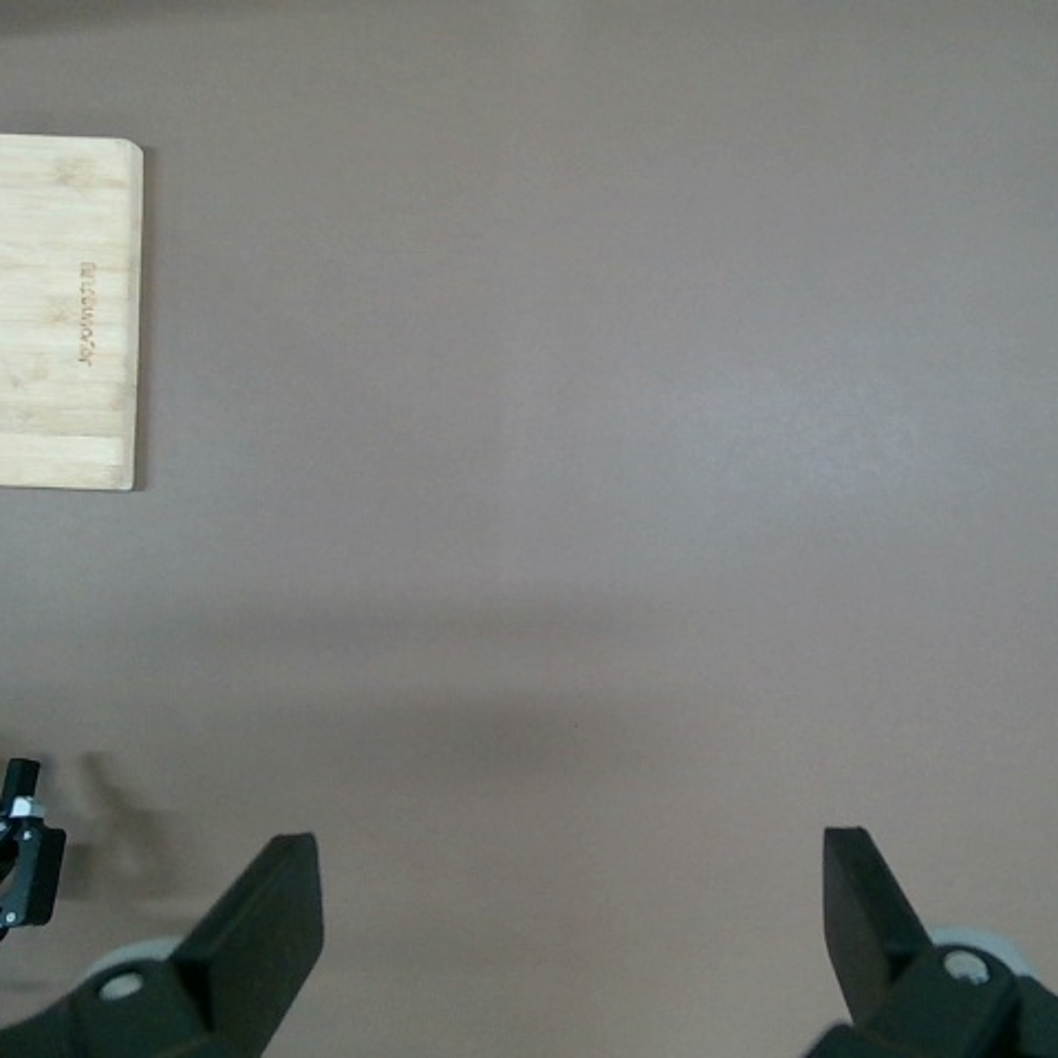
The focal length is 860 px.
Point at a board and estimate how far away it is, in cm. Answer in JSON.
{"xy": [29, 219], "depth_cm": 57.7}
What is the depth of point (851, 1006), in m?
0.128
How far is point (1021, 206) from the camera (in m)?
0.579
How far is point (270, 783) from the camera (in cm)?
60.3
